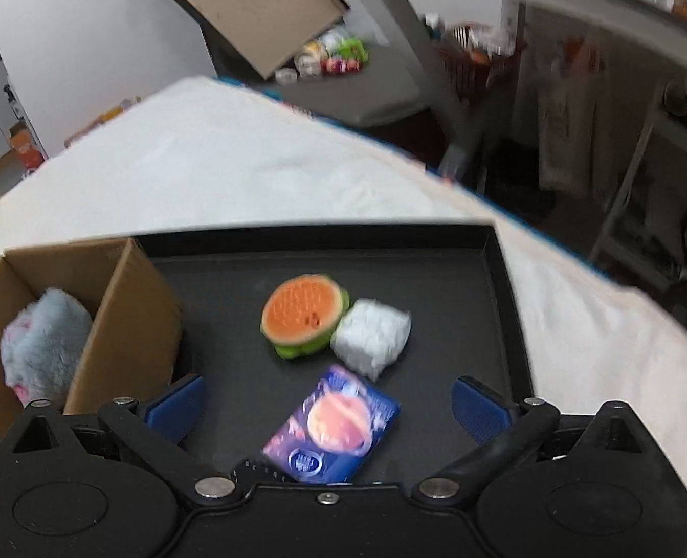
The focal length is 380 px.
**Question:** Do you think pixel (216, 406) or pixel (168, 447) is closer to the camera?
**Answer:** pixel (168, 447)

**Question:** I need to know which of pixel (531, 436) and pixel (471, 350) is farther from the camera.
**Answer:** pixel (471, 350)

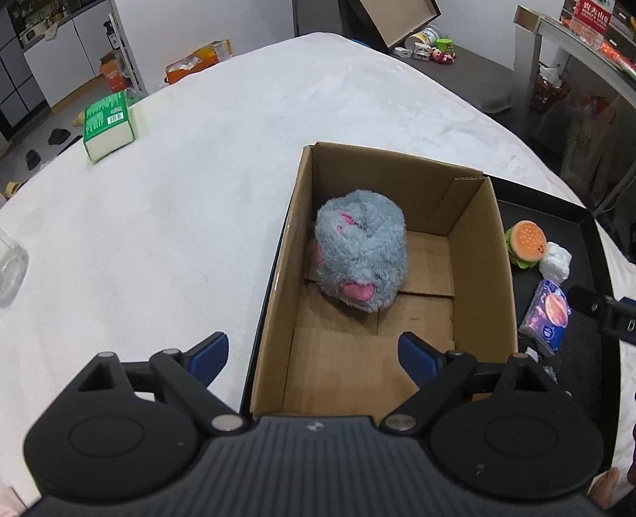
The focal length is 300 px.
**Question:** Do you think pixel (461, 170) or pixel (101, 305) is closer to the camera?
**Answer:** pixel (461, 170)

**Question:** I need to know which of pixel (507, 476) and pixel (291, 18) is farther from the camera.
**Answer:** pixel (291, 18)

